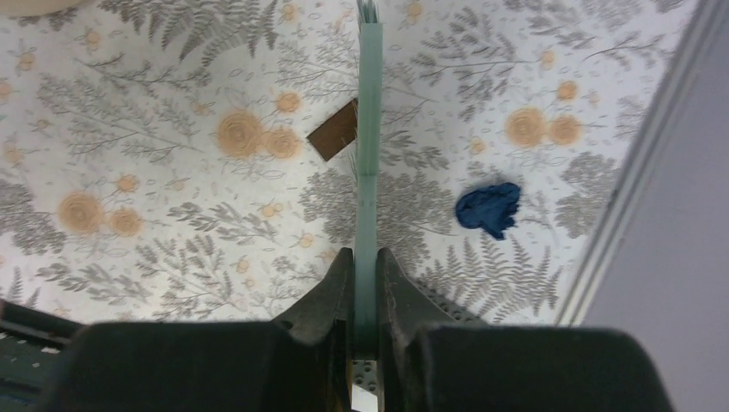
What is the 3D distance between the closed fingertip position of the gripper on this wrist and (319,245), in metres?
0.230

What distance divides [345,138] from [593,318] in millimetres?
350

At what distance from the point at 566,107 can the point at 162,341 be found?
0.415 meters

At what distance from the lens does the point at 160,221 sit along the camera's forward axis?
0.361 m

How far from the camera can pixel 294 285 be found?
0.378 metres

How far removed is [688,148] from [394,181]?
31.2 centimetres

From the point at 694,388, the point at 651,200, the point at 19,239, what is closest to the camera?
the point at 694,388

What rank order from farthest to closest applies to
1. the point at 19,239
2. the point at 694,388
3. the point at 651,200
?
the point at 651,200 → the point at 19,239 → the point at 694,388

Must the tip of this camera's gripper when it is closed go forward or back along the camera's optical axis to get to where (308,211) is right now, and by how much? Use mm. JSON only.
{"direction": "forward", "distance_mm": 219}

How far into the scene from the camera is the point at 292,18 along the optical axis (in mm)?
341

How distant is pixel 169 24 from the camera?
0.335 metres

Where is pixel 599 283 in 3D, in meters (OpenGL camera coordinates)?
(0.262, -0.083, -0.417)

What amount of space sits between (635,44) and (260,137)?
38.0 centimetres

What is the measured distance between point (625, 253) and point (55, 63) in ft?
1.991

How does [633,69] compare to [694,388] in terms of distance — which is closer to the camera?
[694,388]

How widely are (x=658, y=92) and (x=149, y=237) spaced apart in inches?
20.83

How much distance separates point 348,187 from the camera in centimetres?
36.7

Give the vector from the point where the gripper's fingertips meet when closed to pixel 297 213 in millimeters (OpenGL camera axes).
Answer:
(-68, 15, -219)

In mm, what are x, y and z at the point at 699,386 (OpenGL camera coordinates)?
(280, -149, -311)

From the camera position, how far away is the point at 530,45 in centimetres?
35.8

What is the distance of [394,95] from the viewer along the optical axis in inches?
14.06

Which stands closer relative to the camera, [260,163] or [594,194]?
[260,163]

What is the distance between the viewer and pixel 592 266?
1.329 feet

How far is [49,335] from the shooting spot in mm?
374

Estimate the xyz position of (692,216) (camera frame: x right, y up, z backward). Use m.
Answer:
(0.320, -0.006, -0.363)

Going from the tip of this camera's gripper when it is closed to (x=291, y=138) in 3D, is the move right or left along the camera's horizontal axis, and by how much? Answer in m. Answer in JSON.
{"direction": "left", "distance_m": 0.072}

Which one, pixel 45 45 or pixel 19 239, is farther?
pixel 19 239
